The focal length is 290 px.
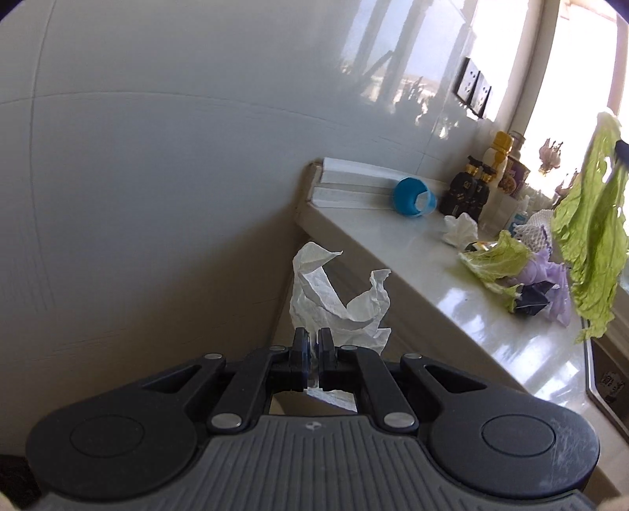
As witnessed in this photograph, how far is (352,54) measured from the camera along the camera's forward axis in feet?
0.88

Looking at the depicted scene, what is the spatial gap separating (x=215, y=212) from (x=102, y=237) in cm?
12.7

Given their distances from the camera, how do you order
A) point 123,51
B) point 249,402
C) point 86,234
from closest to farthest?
1. point 249,402
2. point 123,51
3. point 86,234

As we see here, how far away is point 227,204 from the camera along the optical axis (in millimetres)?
302

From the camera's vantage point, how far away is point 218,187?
283mm

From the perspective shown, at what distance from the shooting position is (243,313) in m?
0.42

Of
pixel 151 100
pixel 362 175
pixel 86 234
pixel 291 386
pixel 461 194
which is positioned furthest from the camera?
pixel 461 194

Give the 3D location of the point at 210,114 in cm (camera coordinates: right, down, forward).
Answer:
(-9.5, -14.0, 23.0)

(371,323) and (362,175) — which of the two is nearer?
(371,323)

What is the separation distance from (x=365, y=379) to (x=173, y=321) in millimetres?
339

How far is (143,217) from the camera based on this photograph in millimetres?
248

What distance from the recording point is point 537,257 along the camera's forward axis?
1.000ft

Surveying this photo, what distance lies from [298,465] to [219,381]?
0.04 m

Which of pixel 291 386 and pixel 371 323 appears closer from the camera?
pixel 291 386

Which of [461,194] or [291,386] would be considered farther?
[461,194]

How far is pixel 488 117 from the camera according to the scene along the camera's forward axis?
21.08 inches

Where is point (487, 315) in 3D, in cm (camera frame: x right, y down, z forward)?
(17.9, 5.3, 25.3)

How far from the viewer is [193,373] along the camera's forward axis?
0.266 feet

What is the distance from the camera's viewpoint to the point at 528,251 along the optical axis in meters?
0.31

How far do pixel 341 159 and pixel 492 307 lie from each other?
263mm

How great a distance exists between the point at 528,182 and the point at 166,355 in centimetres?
89.4

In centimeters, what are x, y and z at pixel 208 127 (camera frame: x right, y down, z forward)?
(-9.9, -12.9, 23.7)

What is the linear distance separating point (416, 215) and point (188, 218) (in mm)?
333
